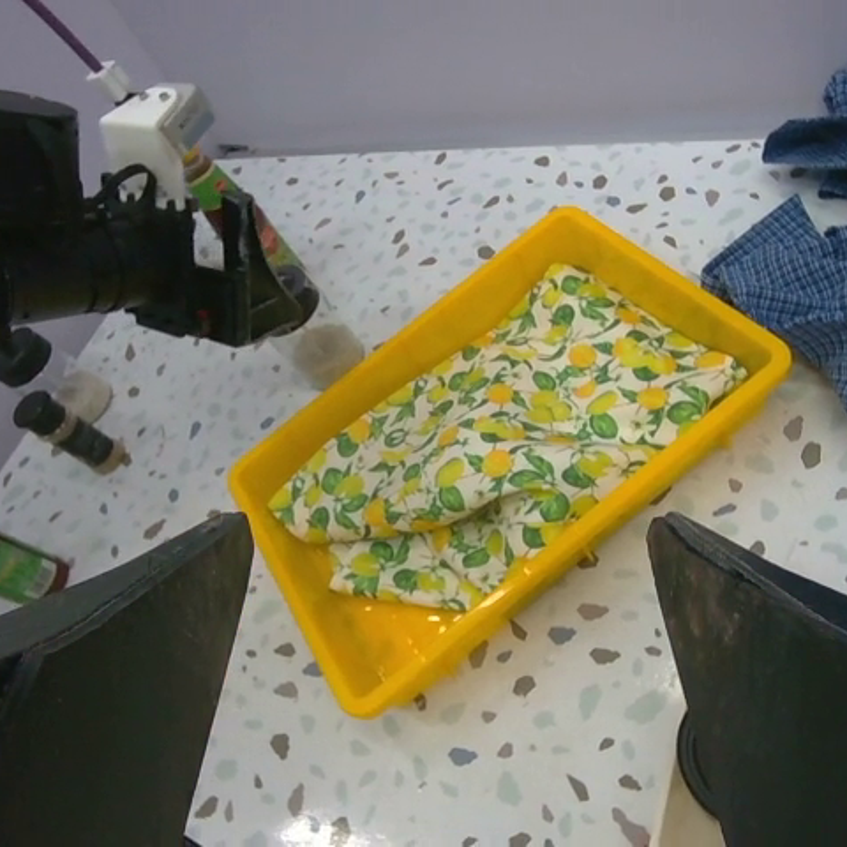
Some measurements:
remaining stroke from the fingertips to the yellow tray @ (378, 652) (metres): 0.121
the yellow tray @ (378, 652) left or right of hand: left
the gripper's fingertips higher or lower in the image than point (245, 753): higher
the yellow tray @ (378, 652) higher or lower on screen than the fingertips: lower
